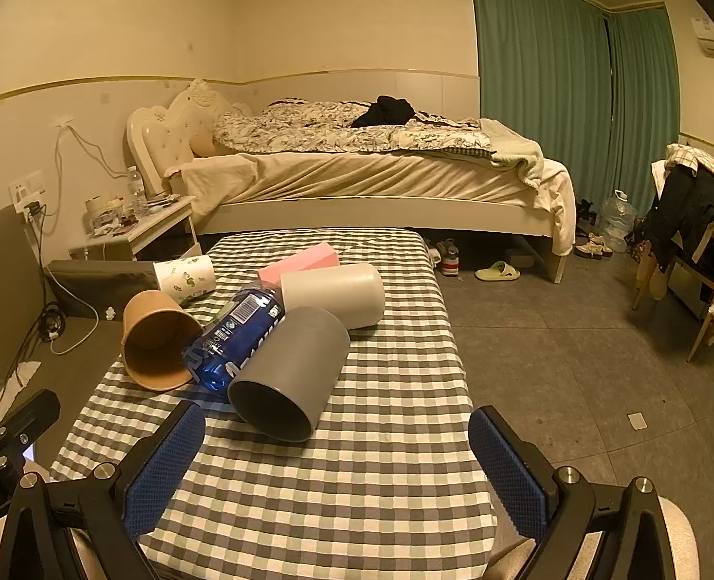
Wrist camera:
How far does the light grey cup at <333, 292> lie from the point of view of this shot? Answer in mm. A rough figure will do. 304 millimeters
what depth is the pink box at <300, 261> at
Answer in mm. A rough figure will do. 375 millimeters
Looking at this photo, what's the depth of the checkered table at <339, 482>? Answer in mm. A rough figure will do. 196 millimeters
Need depth of the brown paper cup at <156, 346> from the camera. Answer in mm. A rough figure will do. 313 millimeters
Estimate how far from the lens pixel <507, 148> is. Answer in mm. A rough figure will do. 1158 millimeters
Next: depth of the blue bottle at <236, 336> minus depth of the dark grey cup at <290, 374>. Answer in mm. A rough figure will do. 43 millimeters
